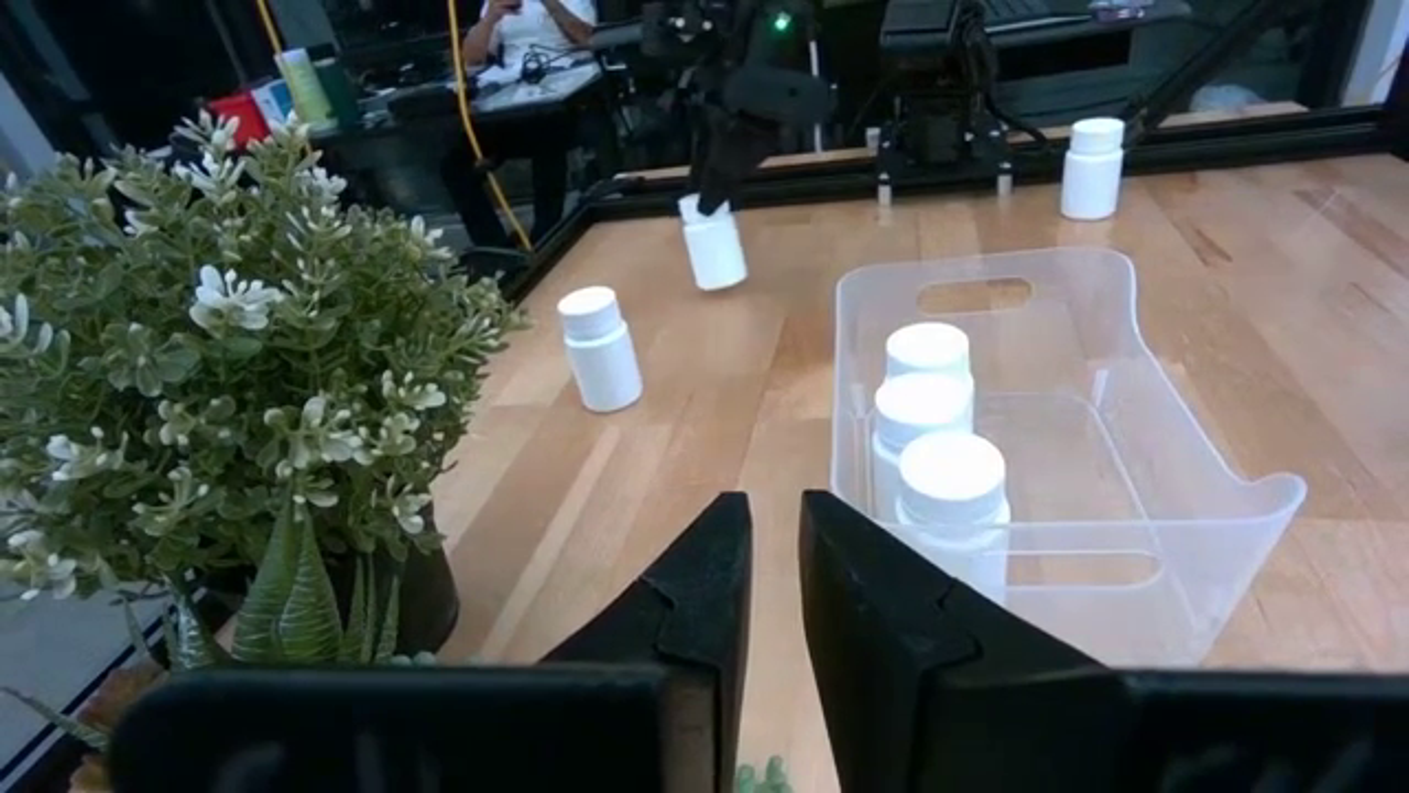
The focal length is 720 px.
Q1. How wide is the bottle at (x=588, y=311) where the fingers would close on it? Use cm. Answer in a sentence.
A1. The bottle at (x=588, y=311) is roughly 4.0 cm across.

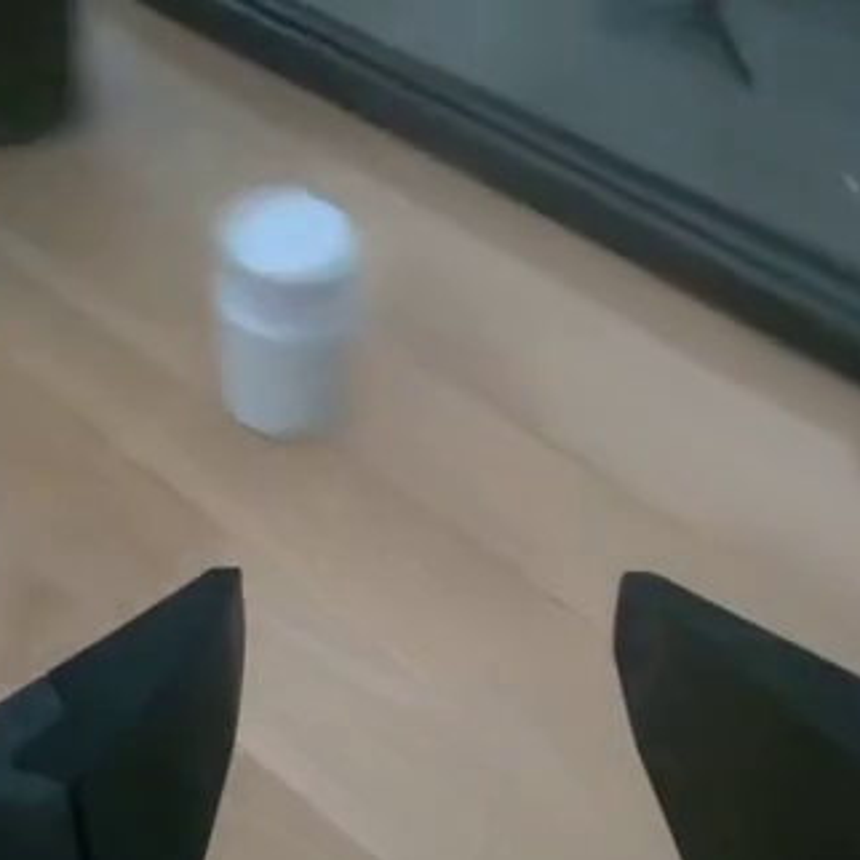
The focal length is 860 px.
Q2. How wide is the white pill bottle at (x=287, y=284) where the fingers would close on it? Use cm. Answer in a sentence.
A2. The white pill bottle at (x=287, y=284) is roughly 4.2 cm across.

